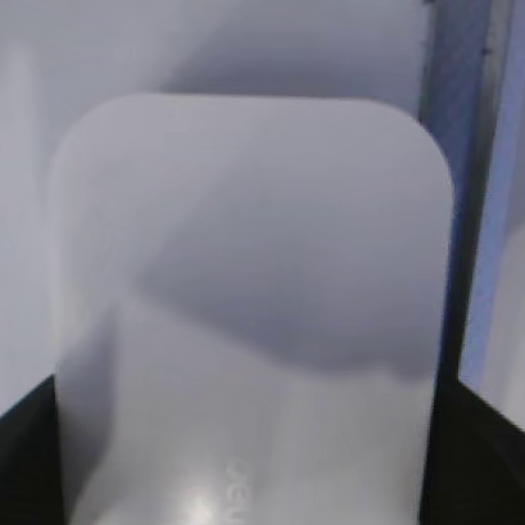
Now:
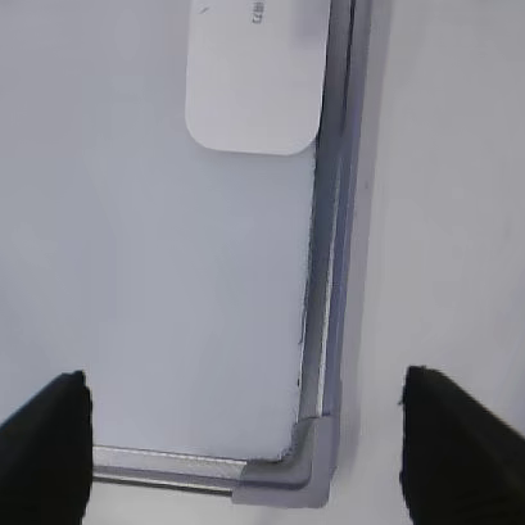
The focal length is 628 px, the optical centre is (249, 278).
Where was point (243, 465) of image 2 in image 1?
out of view
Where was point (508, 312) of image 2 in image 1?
out of view
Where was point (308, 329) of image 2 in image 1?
out of view
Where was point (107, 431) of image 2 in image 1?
out of view
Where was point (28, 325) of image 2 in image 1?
out of view
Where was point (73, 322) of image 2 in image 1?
out of view
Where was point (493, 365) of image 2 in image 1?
out of view
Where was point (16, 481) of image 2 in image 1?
on the gripper
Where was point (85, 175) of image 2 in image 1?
out of view
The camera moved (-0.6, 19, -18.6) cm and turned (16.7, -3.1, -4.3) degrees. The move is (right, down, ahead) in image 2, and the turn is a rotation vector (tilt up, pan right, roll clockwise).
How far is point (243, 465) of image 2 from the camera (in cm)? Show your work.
Match in image 1: out of view, so can't triangulate
Depth ≈ 32.1 cm
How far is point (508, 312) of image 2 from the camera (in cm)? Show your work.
Match in image 1: out of view, so can't triangulate
Depth ≈ 31.7 cm
